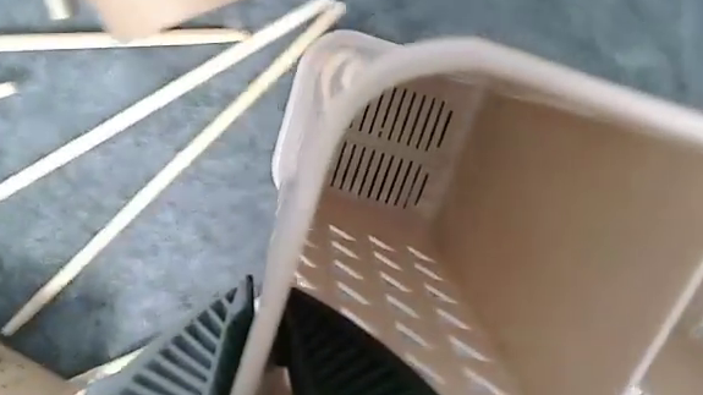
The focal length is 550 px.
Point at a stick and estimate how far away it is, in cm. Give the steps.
Location: (182, 160)
Edges: (4, 334), (342, 4)
Size in pixels = sqrt((342 - 4)**2 + (334 - 4)**2) = 472 px
True size ~ 20.4 cm
Distance = focal length * true size / size in pixels = 550 * 20.4 / 472 = 23.8 cm
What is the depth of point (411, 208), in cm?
25.4
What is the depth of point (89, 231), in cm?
24.2
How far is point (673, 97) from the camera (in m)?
0.226
